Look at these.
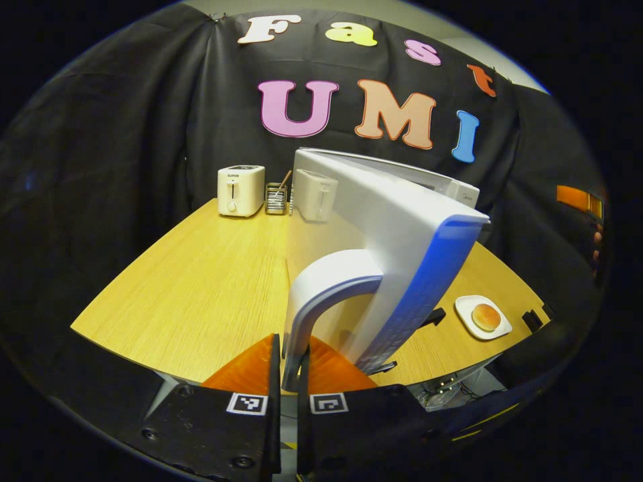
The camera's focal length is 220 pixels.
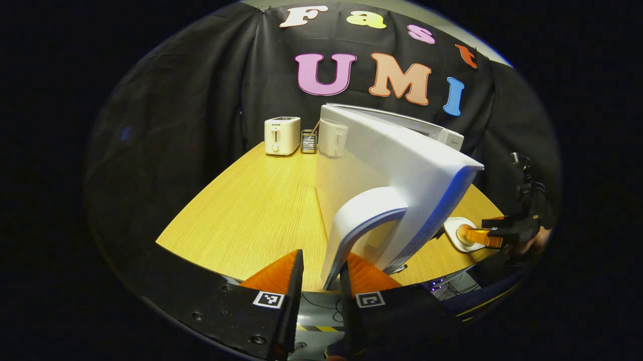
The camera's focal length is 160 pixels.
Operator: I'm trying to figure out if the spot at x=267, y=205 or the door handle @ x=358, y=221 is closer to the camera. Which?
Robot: The door handle @ x=358, y=221.
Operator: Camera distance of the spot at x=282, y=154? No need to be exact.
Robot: 60 centimetres.
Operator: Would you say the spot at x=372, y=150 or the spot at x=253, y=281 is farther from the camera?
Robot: The spot at x=372, y=150.
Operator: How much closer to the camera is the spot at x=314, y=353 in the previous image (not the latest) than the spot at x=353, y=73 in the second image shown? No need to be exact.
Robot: 47 centimetres.
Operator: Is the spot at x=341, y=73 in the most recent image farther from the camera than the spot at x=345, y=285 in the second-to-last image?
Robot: Yes.
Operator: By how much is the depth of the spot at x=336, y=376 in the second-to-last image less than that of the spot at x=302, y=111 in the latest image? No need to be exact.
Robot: 65 centimetres.
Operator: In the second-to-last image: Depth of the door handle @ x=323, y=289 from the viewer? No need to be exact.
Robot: 10 centimetres.
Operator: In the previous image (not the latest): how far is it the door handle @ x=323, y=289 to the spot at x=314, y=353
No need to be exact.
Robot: 5 centimetres.
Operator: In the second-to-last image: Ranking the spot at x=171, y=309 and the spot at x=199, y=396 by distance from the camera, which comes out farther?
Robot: The spot at x=171, y=309.
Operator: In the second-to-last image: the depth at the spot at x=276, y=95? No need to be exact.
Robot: 63 centimetres.
